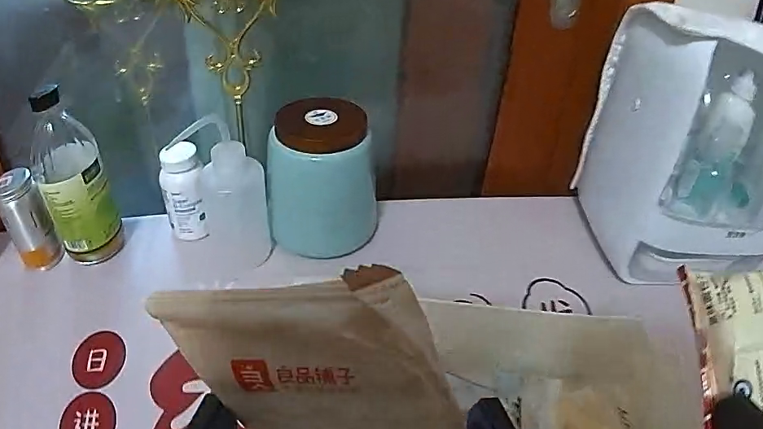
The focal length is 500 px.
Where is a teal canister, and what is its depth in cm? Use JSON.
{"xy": [318, 142], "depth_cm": 41.9}
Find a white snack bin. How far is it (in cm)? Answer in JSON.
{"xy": [481, 341], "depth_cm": 37.5}
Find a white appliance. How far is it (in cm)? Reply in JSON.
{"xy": [716, 120], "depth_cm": 35.6}
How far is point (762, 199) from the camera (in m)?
0.39
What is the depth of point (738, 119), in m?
0.36
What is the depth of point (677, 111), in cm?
33.8
